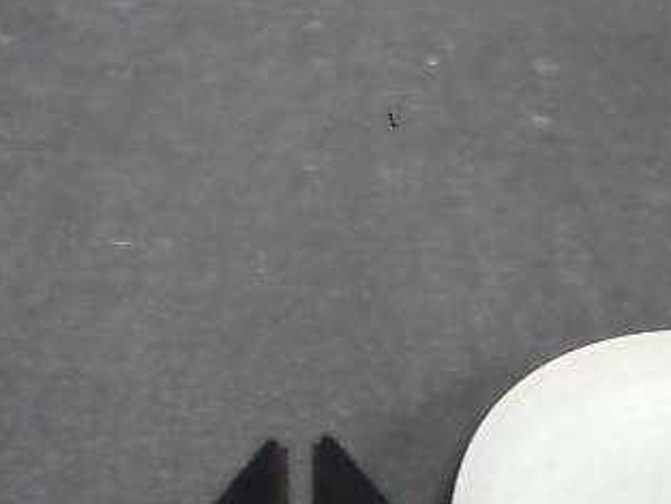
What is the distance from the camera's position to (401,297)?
0.361 m

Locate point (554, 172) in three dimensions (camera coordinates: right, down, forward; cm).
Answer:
(10.1, -3.7, 45.5)

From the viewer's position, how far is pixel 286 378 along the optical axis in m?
0.316

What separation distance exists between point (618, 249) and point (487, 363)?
0.333ft

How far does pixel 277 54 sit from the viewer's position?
1.773 feet

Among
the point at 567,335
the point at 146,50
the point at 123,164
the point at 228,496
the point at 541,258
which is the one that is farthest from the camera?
the point at 146,50

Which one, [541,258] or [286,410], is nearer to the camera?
[286,410]

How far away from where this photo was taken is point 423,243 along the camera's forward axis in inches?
15.43

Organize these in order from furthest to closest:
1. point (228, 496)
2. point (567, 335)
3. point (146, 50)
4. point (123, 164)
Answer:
point (146, 50) > point (123, 164) > point (567, 335) > point (228, 496)

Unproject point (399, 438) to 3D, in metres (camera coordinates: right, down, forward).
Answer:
(0.020, 0.057, 0.301)

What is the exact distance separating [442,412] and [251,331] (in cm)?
7.1

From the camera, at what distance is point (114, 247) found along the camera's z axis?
367 mm

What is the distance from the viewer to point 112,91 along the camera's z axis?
0.481 metres

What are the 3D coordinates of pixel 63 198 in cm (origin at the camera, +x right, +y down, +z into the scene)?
(-11.1, -2.2, 39.3)

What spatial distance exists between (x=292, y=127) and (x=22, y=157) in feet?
0.416

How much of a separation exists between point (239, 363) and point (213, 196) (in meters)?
0.107

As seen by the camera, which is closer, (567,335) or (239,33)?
(567,335)

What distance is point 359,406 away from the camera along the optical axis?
1.017 feet

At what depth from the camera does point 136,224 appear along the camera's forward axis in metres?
0.383

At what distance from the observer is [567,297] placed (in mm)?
372

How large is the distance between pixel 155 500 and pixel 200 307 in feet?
0.289

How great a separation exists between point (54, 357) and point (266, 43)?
0.942 feet

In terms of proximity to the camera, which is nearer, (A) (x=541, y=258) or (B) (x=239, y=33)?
(A) (x=541, y=258)
